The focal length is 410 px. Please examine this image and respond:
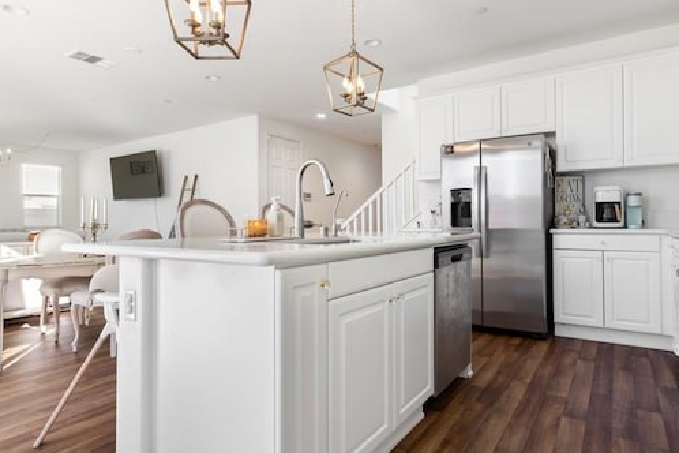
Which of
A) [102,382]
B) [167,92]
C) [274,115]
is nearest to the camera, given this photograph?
[102,382]

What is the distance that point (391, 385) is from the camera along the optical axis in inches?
68.3

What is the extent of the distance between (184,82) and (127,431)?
4408 mm

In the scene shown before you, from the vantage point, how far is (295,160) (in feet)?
23.6

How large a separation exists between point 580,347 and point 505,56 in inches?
113

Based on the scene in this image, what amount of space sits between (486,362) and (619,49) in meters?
3.14

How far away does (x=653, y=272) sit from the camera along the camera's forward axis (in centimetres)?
312

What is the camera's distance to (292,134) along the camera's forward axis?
7069 mm

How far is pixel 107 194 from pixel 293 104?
17.5 feet

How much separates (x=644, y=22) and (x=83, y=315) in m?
6.08

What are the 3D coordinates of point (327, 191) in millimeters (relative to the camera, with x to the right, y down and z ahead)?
(-52, -164, 1943)

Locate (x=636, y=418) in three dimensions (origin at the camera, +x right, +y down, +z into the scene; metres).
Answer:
(1.54, 0.99, 2.04)

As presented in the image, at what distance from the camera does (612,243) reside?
3.28m

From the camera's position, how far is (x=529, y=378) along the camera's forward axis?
260cm

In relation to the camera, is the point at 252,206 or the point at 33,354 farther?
the point at 252,206

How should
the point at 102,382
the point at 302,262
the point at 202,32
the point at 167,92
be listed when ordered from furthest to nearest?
the point at 167,92 → the point at 102,382 → the point at 202,32 → the point at 302,262

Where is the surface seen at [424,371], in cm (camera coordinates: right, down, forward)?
(43, 73, 203)

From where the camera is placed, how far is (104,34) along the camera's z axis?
372cm

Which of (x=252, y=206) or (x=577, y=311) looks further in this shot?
(x=252, y=206)

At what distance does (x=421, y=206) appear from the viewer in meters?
4.88

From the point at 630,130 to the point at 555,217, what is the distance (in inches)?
37.9

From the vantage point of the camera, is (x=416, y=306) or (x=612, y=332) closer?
(x=416, y=306)

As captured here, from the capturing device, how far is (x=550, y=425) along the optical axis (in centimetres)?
200
